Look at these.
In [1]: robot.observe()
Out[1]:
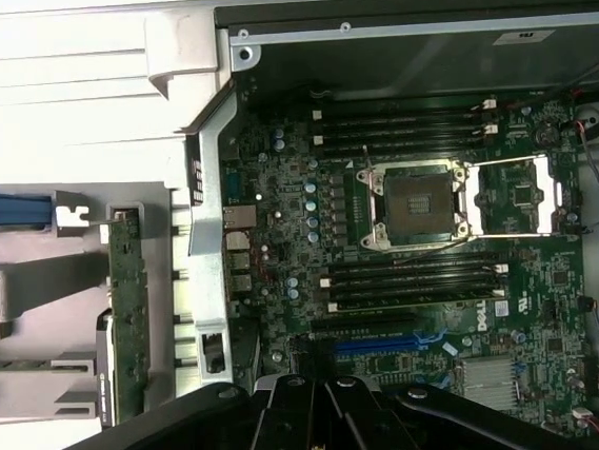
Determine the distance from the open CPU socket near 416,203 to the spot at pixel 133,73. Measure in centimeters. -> 27
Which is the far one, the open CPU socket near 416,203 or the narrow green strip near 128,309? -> open CPU socket
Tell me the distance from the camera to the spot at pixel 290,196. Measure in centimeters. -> 35
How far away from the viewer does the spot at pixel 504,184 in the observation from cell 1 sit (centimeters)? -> 36
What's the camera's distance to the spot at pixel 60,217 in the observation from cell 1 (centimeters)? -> 24
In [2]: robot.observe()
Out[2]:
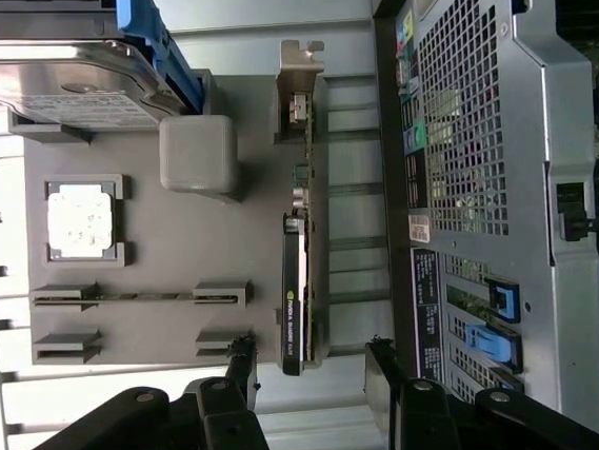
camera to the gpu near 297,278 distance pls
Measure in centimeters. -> 23
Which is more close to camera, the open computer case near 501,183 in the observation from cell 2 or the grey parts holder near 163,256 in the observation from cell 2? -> open computer case
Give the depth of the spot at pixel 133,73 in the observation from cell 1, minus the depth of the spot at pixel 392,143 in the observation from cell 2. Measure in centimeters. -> 7
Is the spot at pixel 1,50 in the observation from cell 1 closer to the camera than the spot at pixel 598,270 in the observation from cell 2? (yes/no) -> no
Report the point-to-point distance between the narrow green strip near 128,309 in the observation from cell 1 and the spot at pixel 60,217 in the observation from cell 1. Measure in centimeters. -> 10
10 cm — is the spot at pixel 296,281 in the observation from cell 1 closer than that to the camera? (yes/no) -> no
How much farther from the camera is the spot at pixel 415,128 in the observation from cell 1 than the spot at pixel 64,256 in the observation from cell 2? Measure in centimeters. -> 7
